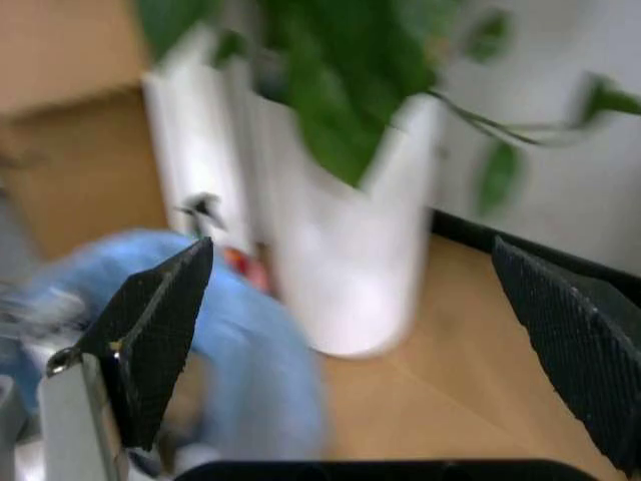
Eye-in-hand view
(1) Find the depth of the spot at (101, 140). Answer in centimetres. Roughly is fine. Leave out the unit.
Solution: 84
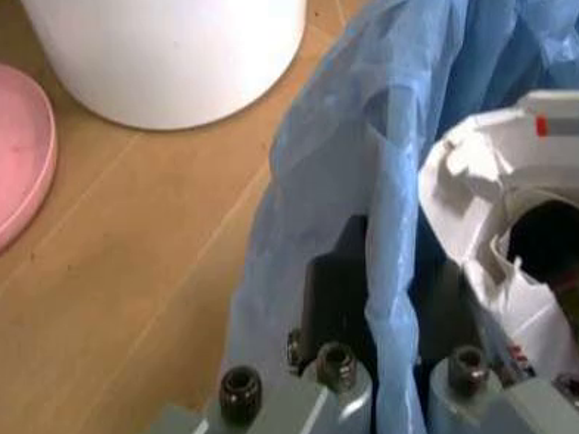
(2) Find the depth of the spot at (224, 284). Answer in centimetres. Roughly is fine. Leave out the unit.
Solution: 51
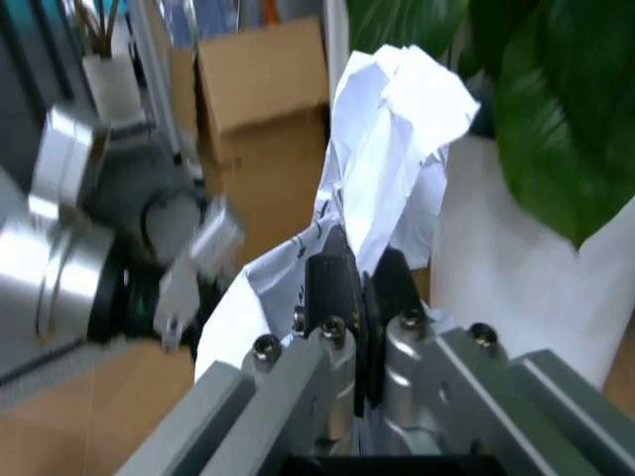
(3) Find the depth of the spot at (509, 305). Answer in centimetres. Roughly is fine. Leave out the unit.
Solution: 55
